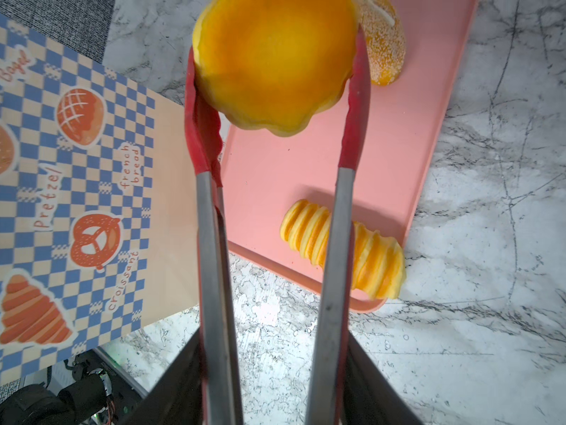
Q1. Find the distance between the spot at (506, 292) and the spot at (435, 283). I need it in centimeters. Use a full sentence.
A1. From the spot at (506, 292) to the spot at (435, 283) it is 5.9 centimetres.

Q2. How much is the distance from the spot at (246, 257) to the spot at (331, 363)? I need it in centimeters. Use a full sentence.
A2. The distance of the spot at (246, 257) from the spot at (331, 363) is about 27.8 centimetres.

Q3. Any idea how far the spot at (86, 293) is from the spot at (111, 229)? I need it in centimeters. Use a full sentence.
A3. As the crow flies, the spot at (86, 293) to the spot at (111, 229) is 6.3 centimetres.

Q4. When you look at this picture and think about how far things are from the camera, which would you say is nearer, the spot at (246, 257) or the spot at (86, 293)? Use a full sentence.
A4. Looking at the spot at (246, 257) and the spot at (86, 293), what sits nearer the lens is the spot at (86, 293).

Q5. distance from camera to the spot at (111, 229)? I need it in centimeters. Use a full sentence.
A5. The spot at (111, 229) is at a depth of 25.3 centimetres.

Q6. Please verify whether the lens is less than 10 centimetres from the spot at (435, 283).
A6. No

